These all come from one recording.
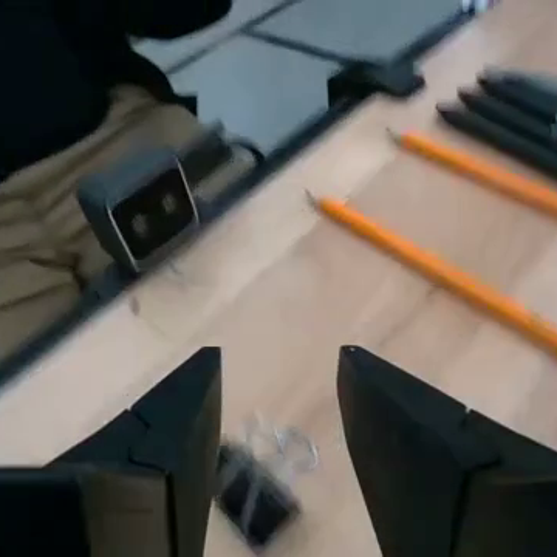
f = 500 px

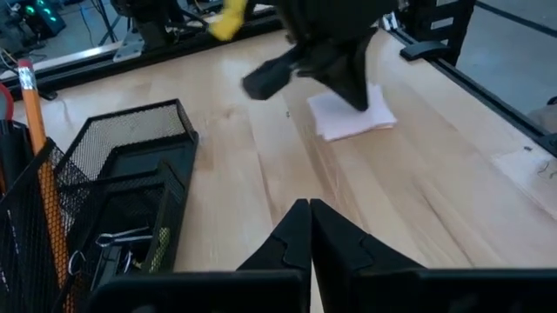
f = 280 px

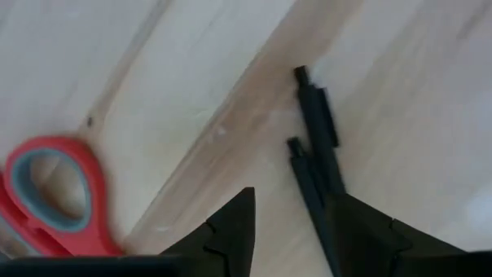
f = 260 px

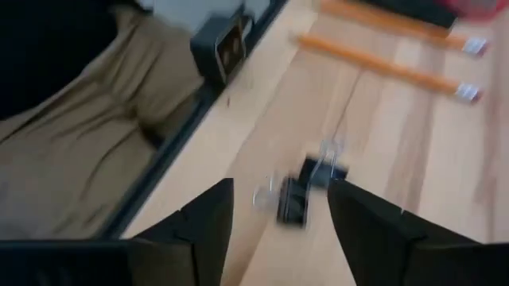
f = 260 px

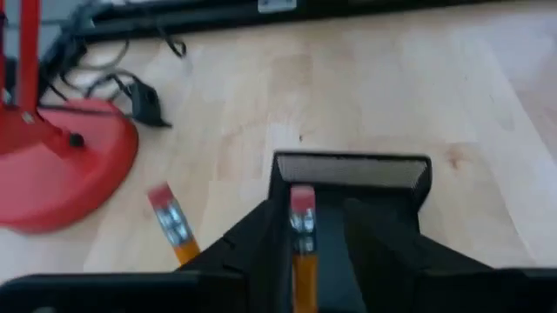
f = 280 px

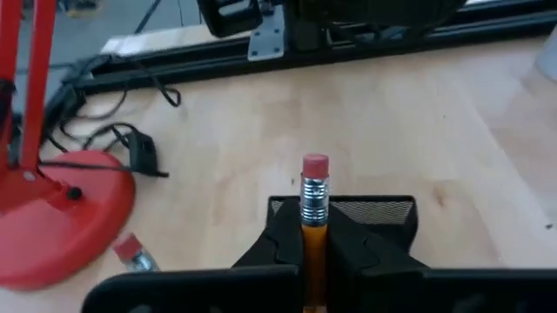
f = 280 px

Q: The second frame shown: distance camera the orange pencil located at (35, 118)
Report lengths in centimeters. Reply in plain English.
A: 18.4 cm from the camera.
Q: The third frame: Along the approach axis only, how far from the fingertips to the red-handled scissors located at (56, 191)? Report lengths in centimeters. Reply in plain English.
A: Approximately 1.9 cm.
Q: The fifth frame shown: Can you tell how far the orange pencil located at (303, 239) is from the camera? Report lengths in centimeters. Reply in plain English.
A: Depth: 7.8 cm.
